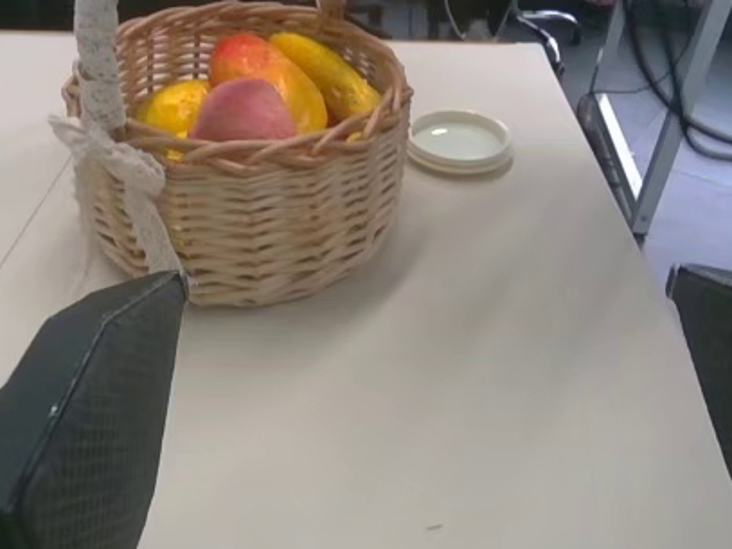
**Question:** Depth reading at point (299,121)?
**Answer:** Around 39 cm

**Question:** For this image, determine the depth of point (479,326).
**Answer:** Around 41 cm

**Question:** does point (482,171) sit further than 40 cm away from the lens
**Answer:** Yes

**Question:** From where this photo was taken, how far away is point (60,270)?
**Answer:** Around 43 cm

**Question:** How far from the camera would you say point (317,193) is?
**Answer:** Around 35 cm

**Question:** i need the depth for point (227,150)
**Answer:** Around 32 cm

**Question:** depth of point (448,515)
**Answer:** Around 31 cm

